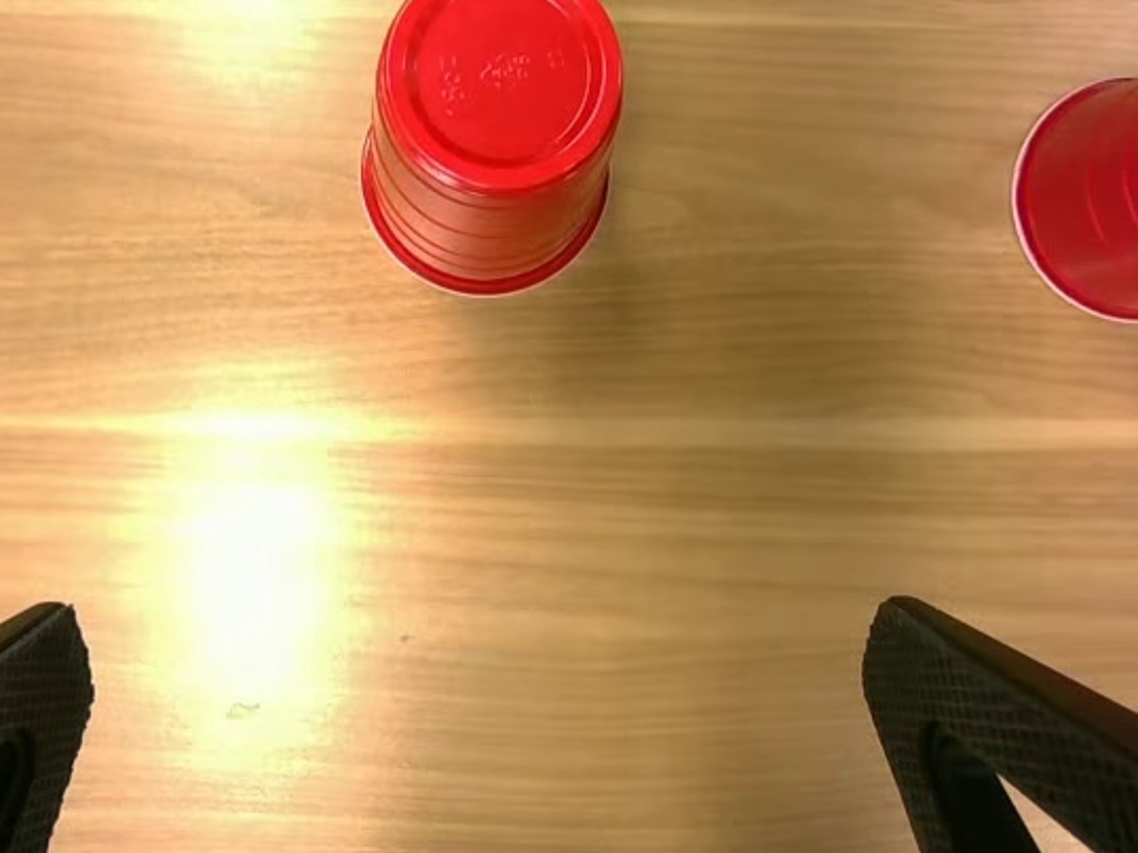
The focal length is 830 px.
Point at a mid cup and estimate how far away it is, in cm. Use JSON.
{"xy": [1086, 197], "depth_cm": 29.7}
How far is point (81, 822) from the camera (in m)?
0.320
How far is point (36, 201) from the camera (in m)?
0.316
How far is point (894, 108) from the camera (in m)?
0.327
